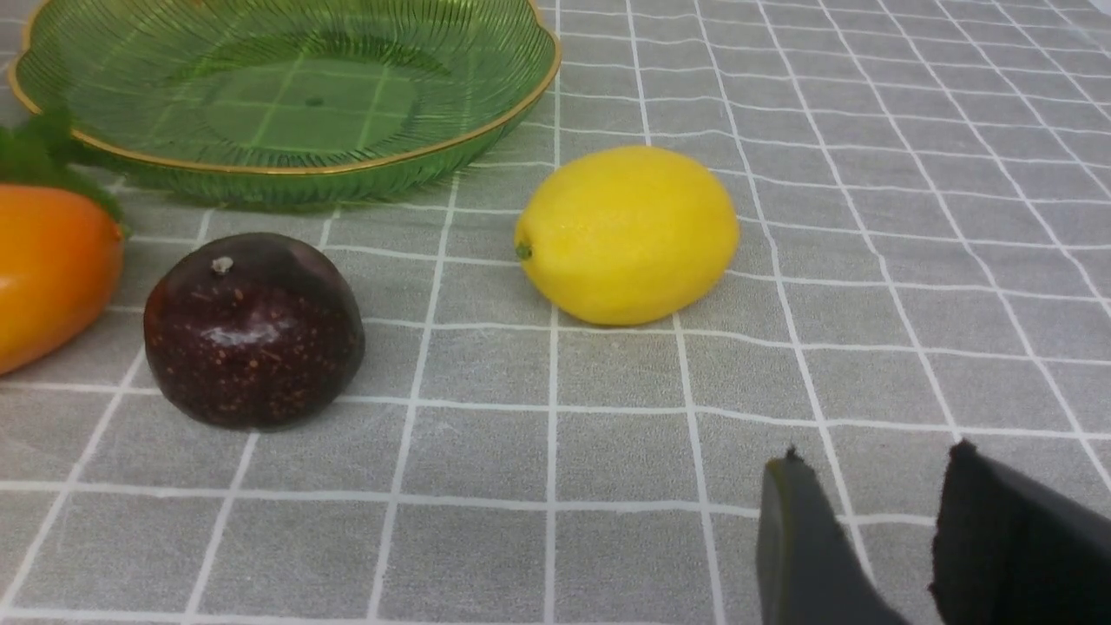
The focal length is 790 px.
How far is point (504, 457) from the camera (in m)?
0.263
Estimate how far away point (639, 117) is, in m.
0.441
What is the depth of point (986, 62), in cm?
54.3
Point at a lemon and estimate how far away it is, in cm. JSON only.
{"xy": [629, 233], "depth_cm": 27.1}
